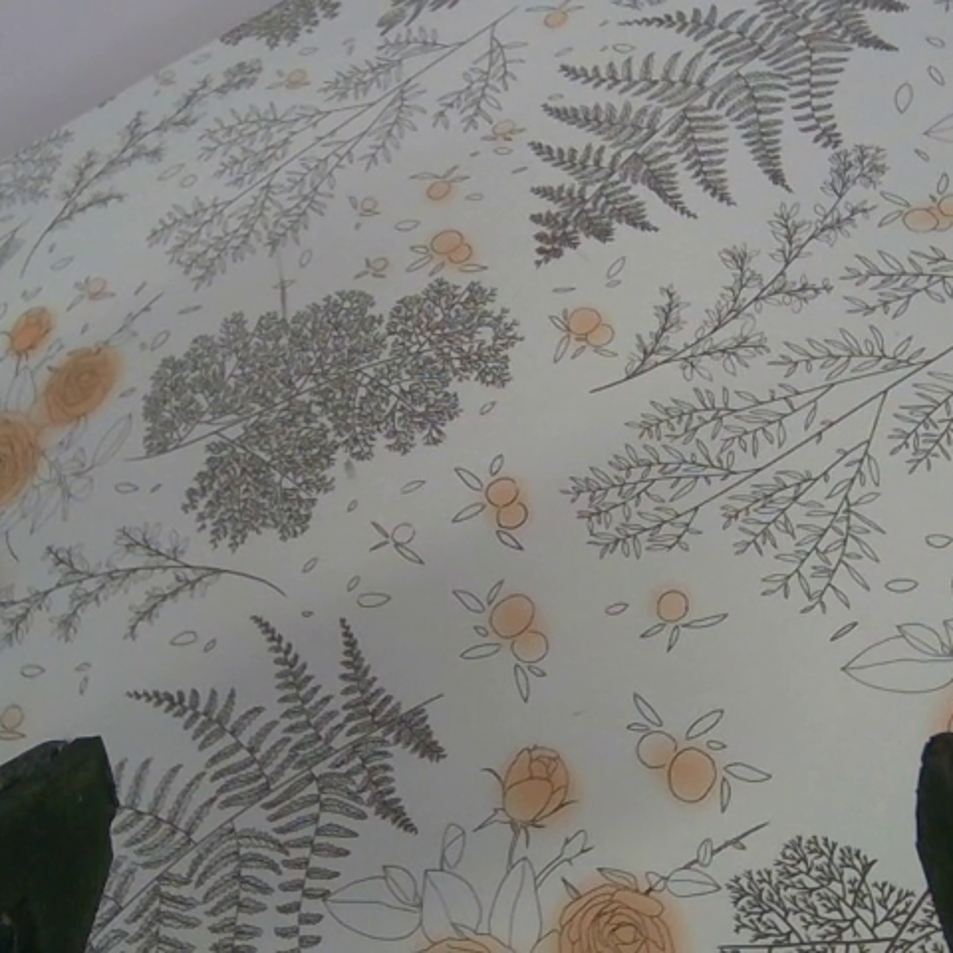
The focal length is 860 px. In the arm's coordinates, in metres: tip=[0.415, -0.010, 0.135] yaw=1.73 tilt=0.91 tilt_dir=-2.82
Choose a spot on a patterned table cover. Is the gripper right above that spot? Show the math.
Patterned table cover: at (523, 427)
Going straight down, the gripper lands at: (624, 844)
Error right in the picture: about -0.022 m
Error up in the picture: about 0.116 m
Picture right, in the arm's axes = (cos(yaw), sin(yaw)) = (cos(1.73), sin(1.73)) = (-0.159, 0.987)
Picture up, in the arm's axes = (-sin(yaw), cos(yaw)) = (-0.987, -0.159)
Move = error right * picture right + error up * picture up = -0.022 * (-0.159, 0.987) + 0.116 * (-0.987, -0.159) = (-0.111, -0.040) m
New position = tip + move = (0.415, -0.010) + (-0.111, -0.040) = (0.304, -0.050) m
Distance to move = sqrt((-0.111)^2 + (-0.040)^2) = 0.118 m
Lined up (within 0.02 m)? 0.118 >= 0.02, so no
